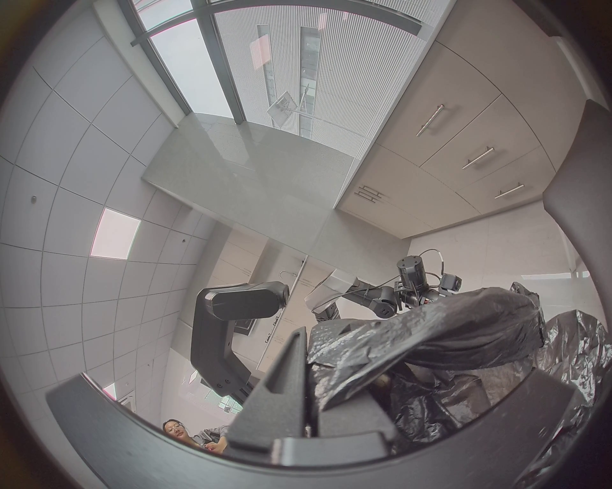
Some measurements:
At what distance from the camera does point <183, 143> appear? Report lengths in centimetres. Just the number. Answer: 133
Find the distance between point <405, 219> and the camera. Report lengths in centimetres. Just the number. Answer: 102
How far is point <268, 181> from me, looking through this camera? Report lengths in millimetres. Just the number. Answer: 1307
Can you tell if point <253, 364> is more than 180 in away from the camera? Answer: nope
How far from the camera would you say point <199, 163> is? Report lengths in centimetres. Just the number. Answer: 131
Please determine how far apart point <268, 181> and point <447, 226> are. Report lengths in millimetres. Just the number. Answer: 1396
